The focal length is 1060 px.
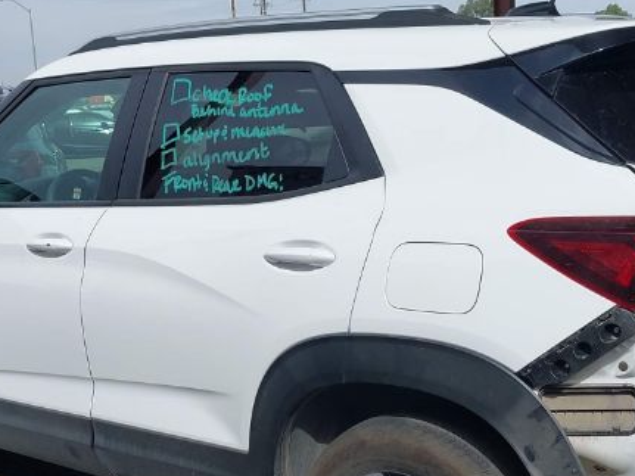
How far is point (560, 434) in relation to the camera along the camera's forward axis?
2.53 metres

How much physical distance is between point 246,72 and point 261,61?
0.22 feet

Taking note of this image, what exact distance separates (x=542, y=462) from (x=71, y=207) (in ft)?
6.45

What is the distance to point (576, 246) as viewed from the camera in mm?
2526

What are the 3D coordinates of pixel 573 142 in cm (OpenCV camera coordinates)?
(64, -24, 267)

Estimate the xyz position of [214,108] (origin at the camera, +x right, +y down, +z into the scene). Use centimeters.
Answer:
(-33, -42, 345)

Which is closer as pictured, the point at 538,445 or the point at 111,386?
the point at 538,445

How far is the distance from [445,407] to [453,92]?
2.79 feet

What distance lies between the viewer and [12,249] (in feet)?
12.7

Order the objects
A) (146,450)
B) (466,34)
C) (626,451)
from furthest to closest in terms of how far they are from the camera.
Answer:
(146,450)
(466,34)
(626,451)

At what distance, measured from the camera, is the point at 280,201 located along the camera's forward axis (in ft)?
10.3

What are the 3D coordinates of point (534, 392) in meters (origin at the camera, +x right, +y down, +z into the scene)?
(0.53, 0.38, 2.55)

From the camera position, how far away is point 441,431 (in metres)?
2.77

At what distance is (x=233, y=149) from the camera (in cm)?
335

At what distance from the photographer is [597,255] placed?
251 centimetres

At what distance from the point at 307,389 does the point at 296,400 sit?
0.20 feet

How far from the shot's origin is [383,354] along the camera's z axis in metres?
2.77

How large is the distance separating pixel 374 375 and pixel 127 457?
1.20m

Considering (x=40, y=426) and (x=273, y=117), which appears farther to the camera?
(x=40, y=426)

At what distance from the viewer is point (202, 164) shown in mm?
3418

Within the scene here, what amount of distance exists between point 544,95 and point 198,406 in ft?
4.73

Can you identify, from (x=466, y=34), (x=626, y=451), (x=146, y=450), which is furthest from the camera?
(x=146, y=450)

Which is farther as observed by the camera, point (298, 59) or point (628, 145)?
point (298, 59)
